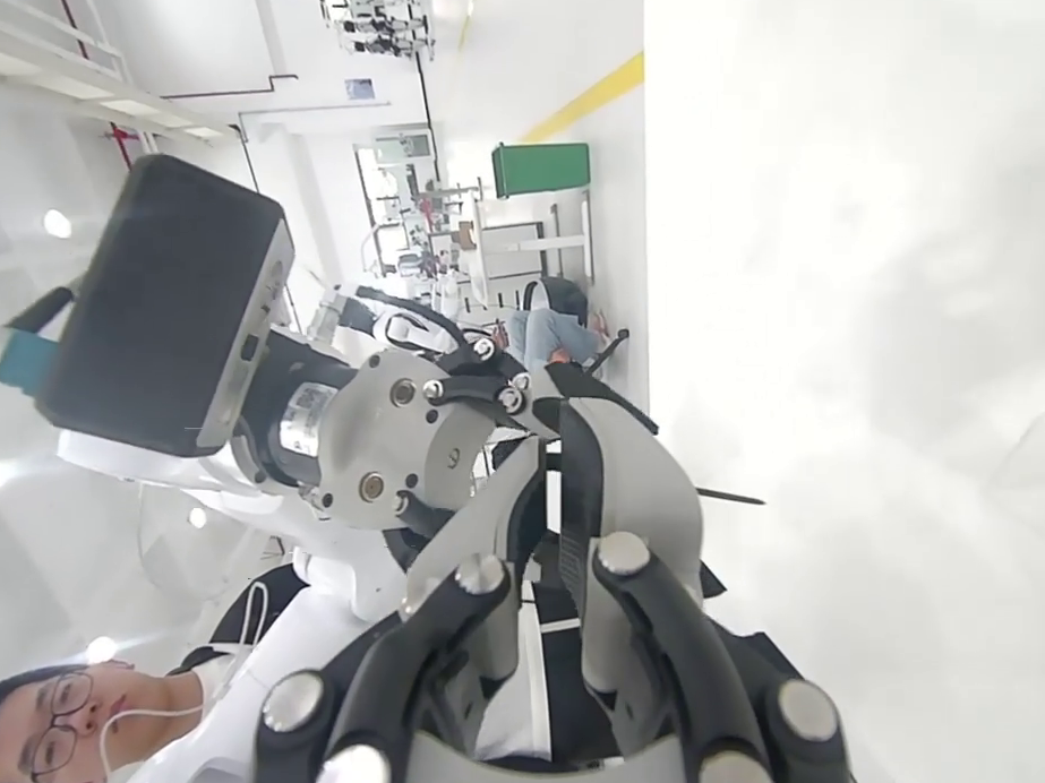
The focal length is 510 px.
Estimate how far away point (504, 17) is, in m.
3.519
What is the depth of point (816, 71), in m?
0.300
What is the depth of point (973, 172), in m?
0.228
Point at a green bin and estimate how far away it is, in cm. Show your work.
Pixel: (523, 166)
Edge pixels: (494, 171), (589, 168)
Size in the image = √((589 − 494)² + (171 − 168)²) = 95 px
Real size ≈ 48.4 cm
Distance from the camera = focal length × real size ÷ size in the image = 510 × 48.4 ÷ 95 = 259.8 cm
